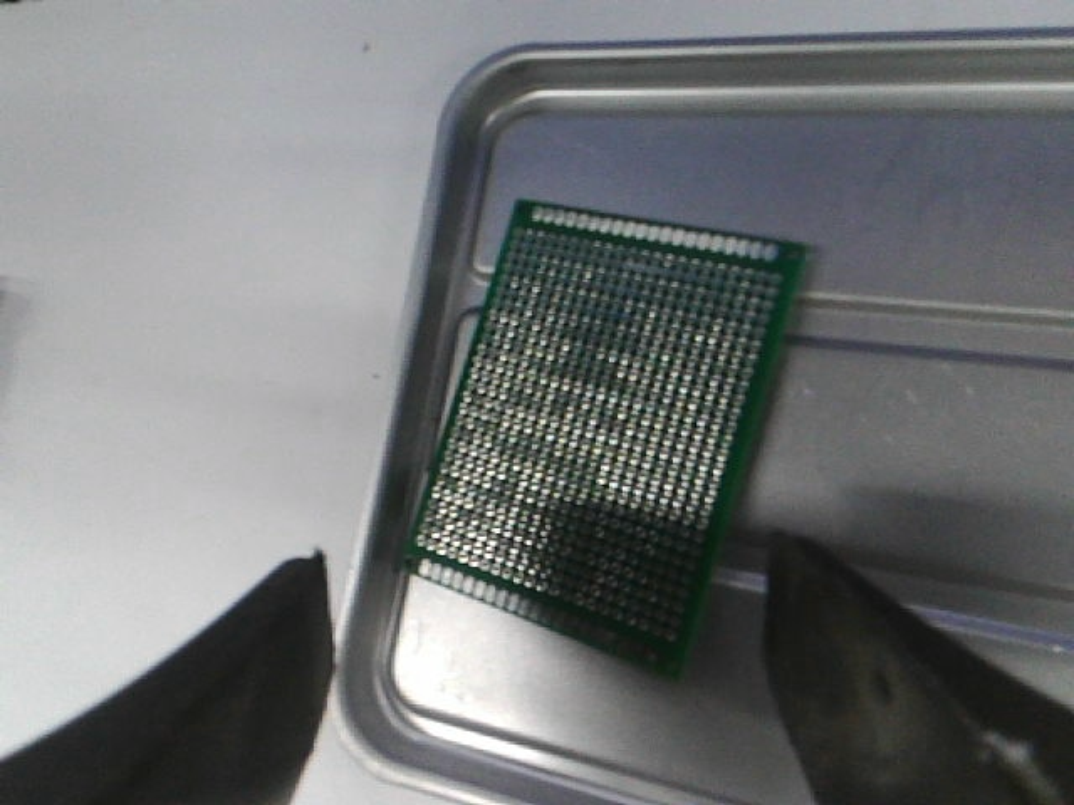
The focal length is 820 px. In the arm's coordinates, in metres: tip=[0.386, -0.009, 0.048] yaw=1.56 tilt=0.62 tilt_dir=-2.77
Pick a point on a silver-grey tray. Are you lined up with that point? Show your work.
Silver-grey tray: pixel (912, 158)
Where the gripper would land if lowered straight down: (608, 596)
Gap right in the image ≈ 0.060 m
Gap up in the image ≈ 0.078 m
Image right, in the arm's axes = (cos(yaw), sin(yaw)) = (cos(1.56), sin(1.56)) = (0.011, 1.000)
Image up, in the arm's axes = (-sin(yaw), cos(yaw)) = (-1.000, 0.011)
Move = gap right * image right + gap up * image up = 0.060 * (0.011, 1.000) + 0.078 * (-1.000, 0.011) = (-0.077, 0.061) m
Goal = tip + move = (0.386, -0.009) + (-0.077, 0.061) = (0.309, 0.052) m
Length of the move = sqrt((-0.077)^2 + 0.061^2) = 0.098 m
Lined up (within 0.02 m)? 0.098 >= 0.02, so no
